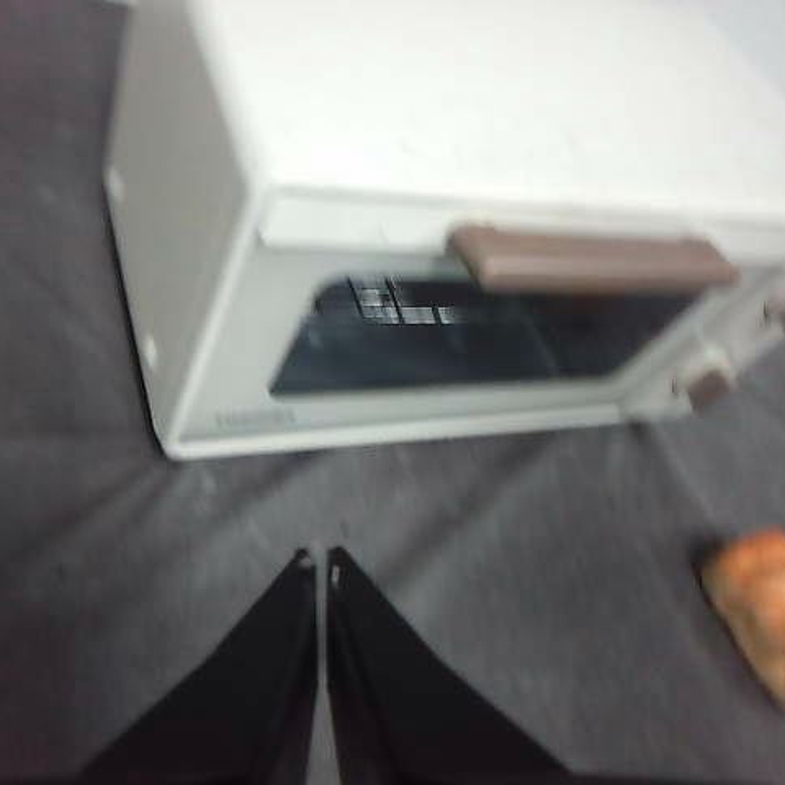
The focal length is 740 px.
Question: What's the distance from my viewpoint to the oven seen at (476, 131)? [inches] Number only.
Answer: 11.3

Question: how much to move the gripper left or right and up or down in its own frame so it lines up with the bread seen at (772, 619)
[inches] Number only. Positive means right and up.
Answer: (+9.9, -7.6)

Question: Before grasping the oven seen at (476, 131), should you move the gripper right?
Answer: Yes

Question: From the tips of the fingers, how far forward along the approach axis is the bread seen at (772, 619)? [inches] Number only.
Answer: 9.1

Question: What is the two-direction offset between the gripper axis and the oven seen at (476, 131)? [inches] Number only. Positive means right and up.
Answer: (+2.3, +2.6)

